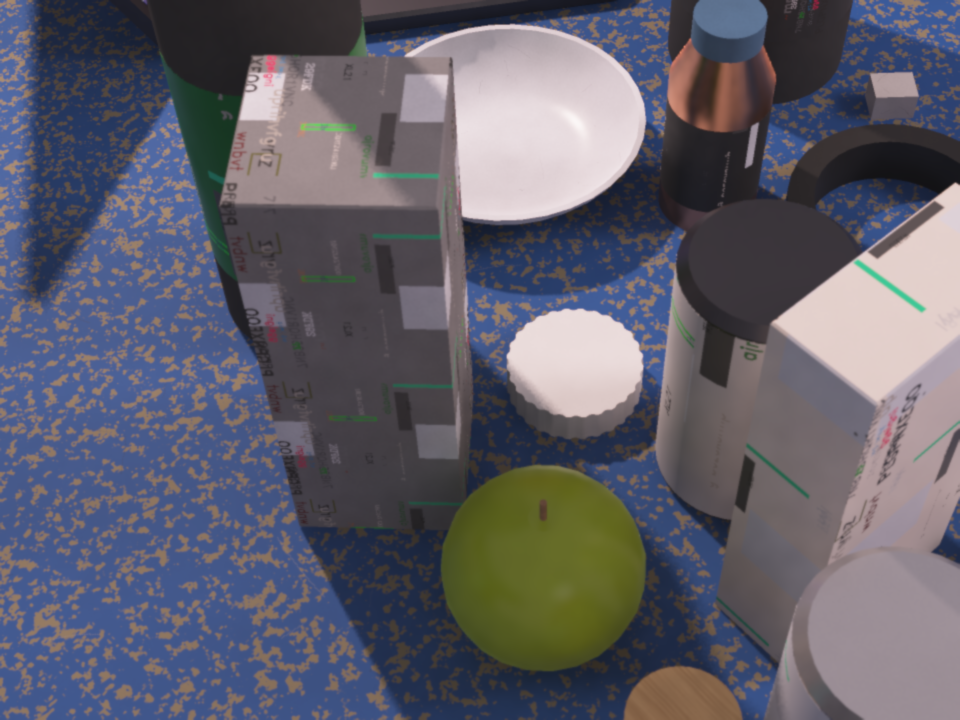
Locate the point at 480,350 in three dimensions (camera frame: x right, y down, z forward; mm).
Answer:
(0, -4, 642)

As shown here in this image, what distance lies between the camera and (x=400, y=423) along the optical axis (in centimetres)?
52.9

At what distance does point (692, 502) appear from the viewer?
583 mm

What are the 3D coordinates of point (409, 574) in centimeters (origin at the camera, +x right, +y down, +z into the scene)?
(-2.7, 8.4, 57.6)

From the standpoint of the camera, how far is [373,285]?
0.469m

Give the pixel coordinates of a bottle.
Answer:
[716,112]

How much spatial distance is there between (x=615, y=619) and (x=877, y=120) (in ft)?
1.072

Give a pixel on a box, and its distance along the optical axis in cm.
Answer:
[851,423], 42.3 cm

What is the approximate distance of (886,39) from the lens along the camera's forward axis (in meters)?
0.755

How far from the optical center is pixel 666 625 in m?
0.559

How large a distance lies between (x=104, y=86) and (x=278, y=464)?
0.256 meters

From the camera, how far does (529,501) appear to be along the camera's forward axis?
0.515m

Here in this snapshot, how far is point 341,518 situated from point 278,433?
61 mm

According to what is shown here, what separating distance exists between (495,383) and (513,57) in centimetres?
18.9

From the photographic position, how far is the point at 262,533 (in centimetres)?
59.0

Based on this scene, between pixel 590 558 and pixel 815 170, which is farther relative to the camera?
pixel 815 170

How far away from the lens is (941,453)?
1.606 feet

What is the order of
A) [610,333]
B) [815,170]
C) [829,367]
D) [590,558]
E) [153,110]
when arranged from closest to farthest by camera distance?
1. [829,367]
2. [590,558]
3. [610,333]
4. [815,170]
5. [153,110]

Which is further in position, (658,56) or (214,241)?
(658,56)
